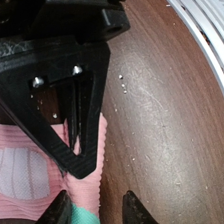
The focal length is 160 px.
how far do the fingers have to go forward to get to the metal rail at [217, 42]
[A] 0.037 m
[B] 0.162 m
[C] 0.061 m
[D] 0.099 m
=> D
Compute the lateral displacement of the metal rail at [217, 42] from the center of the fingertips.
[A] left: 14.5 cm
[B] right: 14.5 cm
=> B
